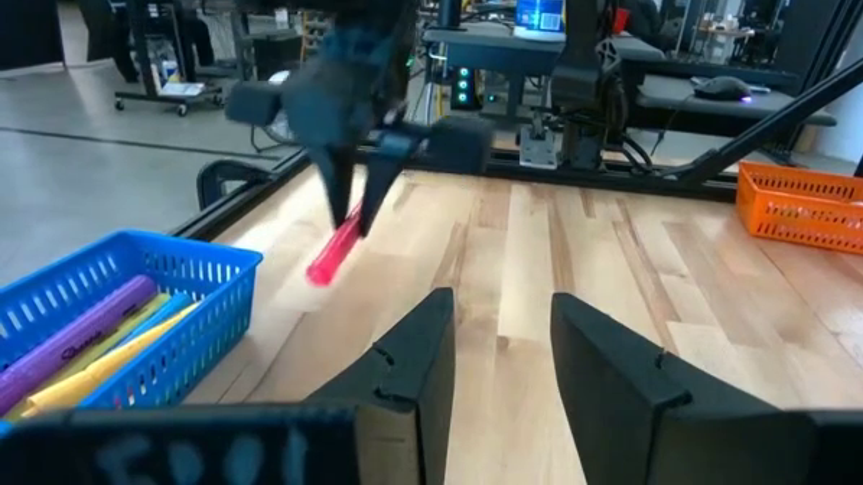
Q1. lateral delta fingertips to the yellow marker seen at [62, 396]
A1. About 8.4 in to the left, I think.

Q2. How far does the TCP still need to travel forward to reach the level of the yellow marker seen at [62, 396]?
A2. Roughly 3.6 in.

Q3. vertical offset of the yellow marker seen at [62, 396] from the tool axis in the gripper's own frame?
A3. The yellow marker seen at [62, 396] is 4.0 in down.

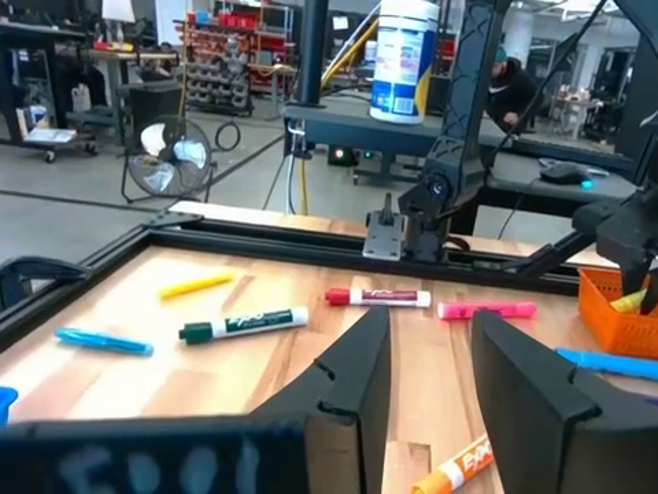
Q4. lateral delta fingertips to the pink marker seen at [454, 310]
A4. About 2.1 in to the right, I think.

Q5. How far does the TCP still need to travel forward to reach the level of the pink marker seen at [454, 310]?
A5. Roughly 13.3 in.

